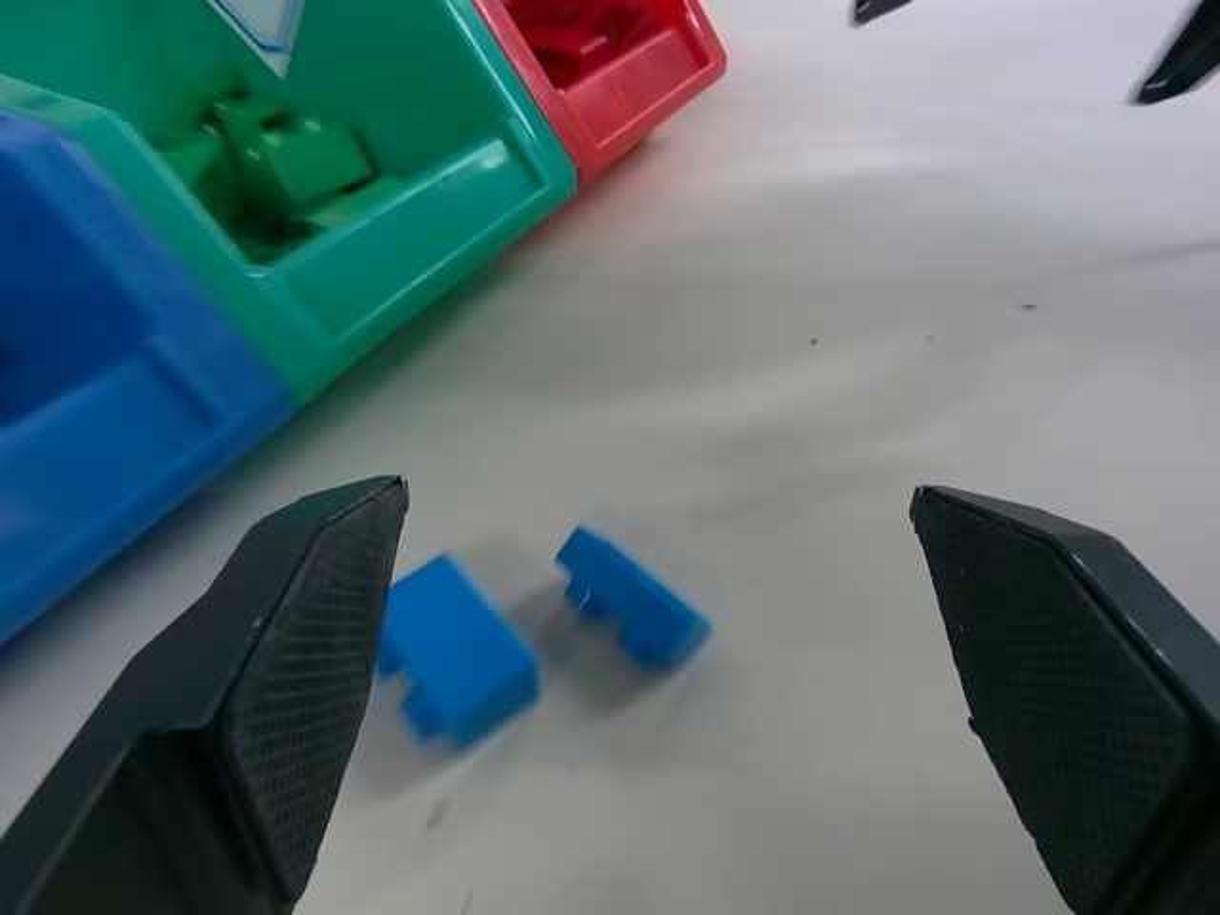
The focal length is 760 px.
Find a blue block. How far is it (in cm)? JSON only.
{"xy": [662, 630], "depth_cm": 14.2}
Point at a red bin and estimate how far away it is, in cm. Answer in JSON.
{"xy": [607, 67], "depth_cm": 25.0}
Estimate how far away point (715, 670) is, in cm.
14.9
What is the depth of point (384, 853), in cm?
12.6
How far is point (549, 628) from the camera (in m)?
0.16
